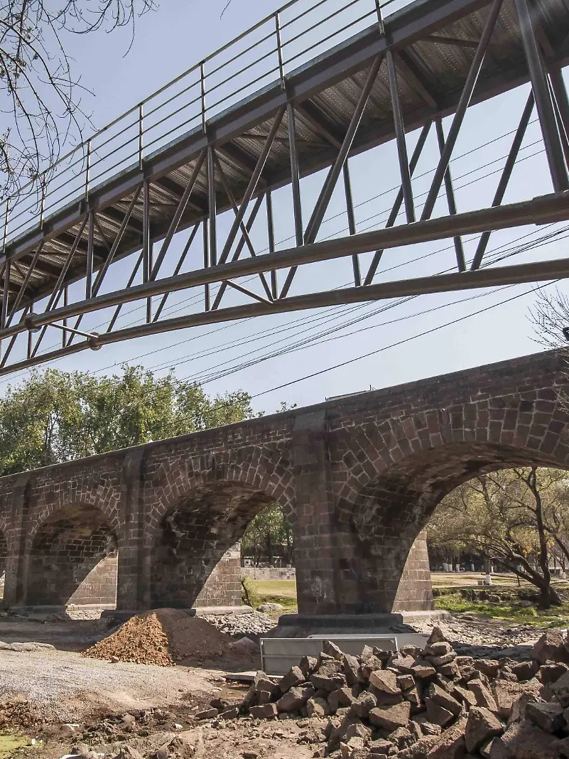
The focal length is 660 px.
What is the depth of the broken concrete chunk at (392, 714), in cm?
577.0
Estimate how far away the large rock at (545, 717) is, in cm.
448.8
